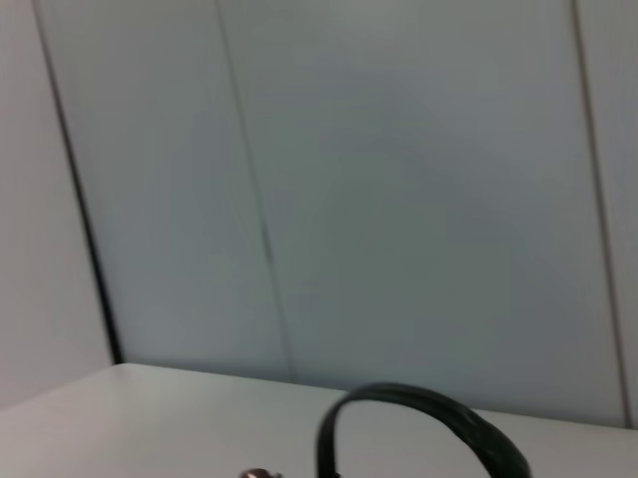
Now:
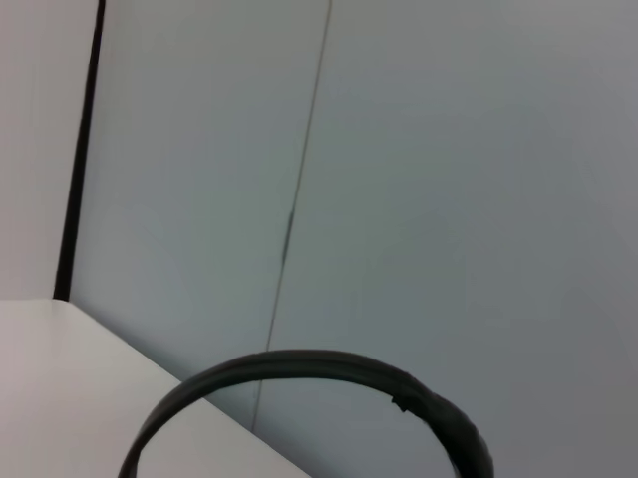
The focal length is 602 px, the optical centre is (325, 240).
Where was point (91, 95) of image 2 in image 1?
[79, 203]
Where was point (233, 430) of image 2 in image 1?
[285, 388]
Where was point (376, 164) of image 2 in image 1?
[301, 171]
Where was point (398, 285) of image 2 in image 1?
[347, 242]
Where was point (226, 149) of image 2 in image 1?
[198, 202]
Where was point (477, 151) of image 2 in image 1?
[356, 138]
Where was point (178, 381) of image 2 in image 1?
[234, 377]
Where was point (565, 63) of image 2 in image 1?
[382, 66]
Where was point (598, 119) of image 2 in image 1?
[413, 93]
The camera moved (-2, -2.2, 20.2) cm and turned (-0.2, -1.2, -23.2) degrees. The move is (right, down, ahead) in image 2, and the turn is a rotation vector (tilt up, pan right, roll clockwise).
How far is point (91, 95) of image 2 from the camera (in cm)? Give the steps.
In image 1: (79, 203)
Lens distortion: small
Without the rotation = (79, 203) rotated by (0.2, 1.2, 23.2) degrees = (128, 111)
Disparity in x = 128 - 91 = 37 px
Pixels from centre = 128 - 325 = -197 px
Depth = (focal length * move right - pixels from centre * move ahead) / disparity = (602 * (-2) - (-197) * 20.2) / 37 = (-1204 - (-3979.4)) / 37 = 2775.4 / 37 = 75.0 cm
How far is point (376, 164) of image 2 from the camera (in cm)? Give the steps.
In image 1: (301, 171)
Lens distortion: small
Without the rotation = (301, 171) rotated by (0.2, 1.2, 23.2) degrees = (343, 168)
Disparity in x = 343 - 376 = -33 px
Pixels from centre = 343 - 325 = 18 px
Depth = (focal length * move right - pixels from centre * move ahead) / disparity = (602 * (-2) - 18 * 20.2) / (-33) = (-1204 - 363.6) / (-33) = -1567.6 / (-33) = 47.5 cm
